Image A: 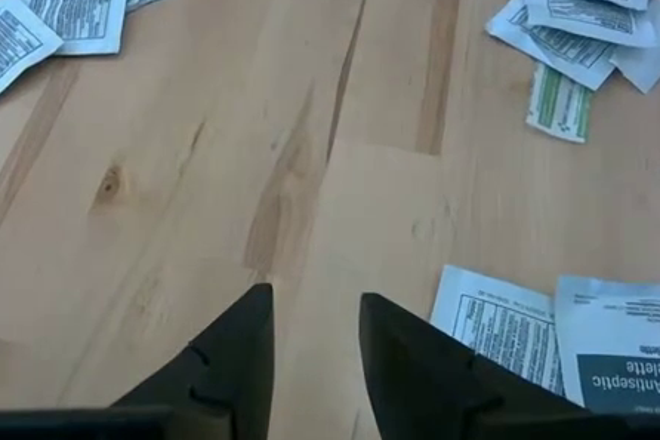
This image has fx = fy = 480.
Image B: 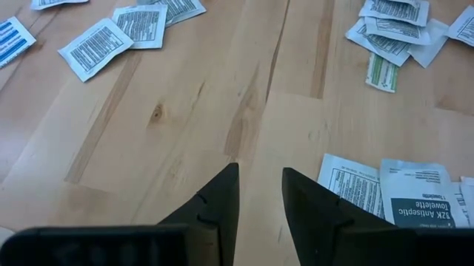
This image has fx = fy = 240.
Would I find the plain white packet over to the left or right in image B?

Right.

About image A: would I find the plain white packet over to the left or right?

Right.

